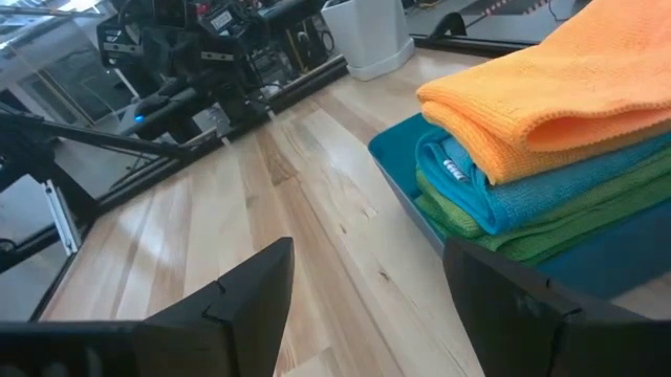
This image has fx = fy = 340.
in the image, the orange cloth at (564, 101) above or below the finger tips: above
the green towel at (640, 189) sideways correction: right by 0.140 m
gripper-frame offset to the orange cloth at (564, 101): right by 0.096 m / up by 0.039 m / forward by 0.067 m
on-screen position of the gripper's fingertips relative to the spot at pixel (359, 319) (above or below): above
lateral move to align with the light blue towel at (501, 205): right by 0.070 m
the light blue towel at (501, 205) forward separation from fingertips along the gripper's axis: 0.057 m
